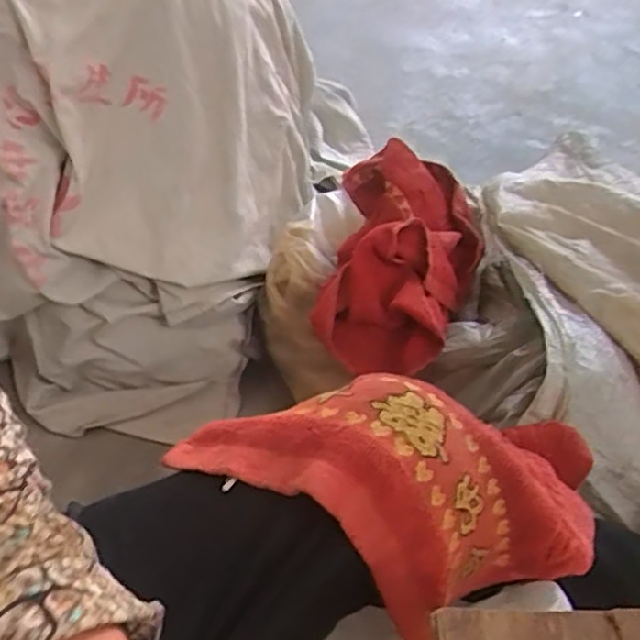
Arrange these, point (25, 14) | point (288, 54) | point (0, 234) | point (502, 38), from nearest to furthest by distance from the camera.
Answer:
point (25, 14)
point (0, 234)
point (288, 54)
point (502, 38)

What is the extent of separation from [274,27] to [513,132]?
28.39 inches

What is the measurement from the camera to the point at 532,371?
0.642 metres

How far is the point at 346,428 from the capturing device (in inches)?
15.44

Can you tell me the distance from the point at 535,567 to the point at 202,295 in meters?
0.450

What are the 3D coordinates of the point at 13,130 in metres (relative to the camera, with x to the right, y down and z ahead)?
(-0.295, -0.182, 0.657)

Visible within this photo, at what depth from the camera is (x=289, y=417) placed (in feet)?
1.372

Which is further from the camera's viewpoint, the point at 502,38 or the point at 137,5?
the point at 502,38

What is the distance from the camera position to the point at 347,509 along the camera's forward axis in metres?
0.370

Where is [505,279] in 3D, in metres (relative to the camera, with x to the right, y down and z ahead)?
(0.196, -0.043, 0.722)

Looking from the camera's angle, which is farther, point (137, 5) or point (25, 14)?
point (137, 5)

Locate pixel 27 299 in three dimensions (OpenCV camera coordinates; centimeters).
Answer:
(-30.2, -2.1, 70.6)

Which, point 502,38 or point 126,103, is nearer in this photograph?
point 126,103

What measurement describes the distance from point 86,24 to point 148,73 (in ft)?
0.236

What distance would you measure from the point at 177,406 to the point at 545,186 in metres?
0.512

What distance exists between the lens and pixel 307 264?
757mm

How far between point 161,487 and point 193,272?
1.164ft

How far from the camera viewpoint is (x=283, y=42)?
878 millimetres

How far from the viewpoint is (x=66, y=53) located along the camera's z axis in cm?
65.1

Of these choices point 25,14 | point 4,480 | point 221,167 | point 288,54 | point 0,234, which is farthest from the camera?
point 288,54

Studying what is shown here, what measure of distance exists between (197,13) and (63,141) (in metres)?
0.198

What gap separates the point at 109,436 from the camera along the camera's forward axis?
792mm

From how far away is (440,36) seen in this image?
200.9cm
